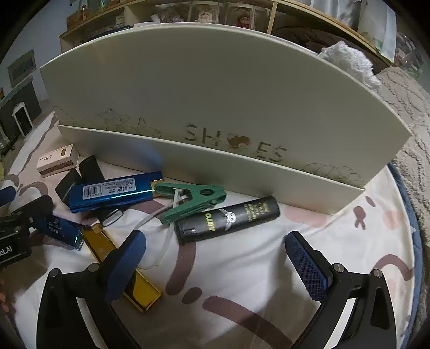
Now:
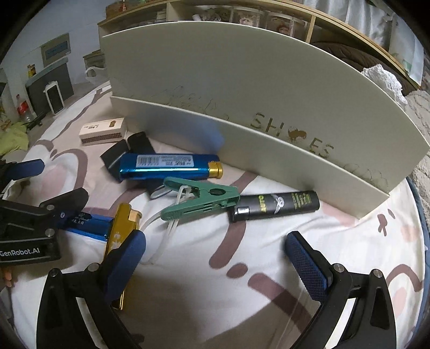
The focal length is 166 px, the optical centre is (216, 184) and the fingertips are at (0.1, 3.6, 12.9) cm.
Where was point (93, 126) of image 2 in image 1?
[47, 157]
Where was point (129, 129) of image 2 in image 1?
[81, 154]
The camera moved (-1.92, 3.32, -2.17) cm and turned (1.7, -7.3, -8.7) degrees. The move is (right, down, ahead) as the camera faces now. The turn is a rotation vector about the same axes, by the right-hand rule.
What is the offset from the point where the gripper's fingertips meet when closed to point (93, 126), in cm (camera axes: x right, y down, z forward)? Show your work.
Match in image 1: (47, 157)
Lens distortion: too large to triangulate
Estimated depth ~ 13.9 cm
Right of the camera ~ -13.7 cm
Down from the camera ~ -6.4 cm
Offset = (right, down, depth) - fingertips = (-13.7, -6.4, 13.9) - (0.1, 3.6, 12.9) = (-13.8, -10.0, 1.0) cm
Is that point where the fingertips would close? no
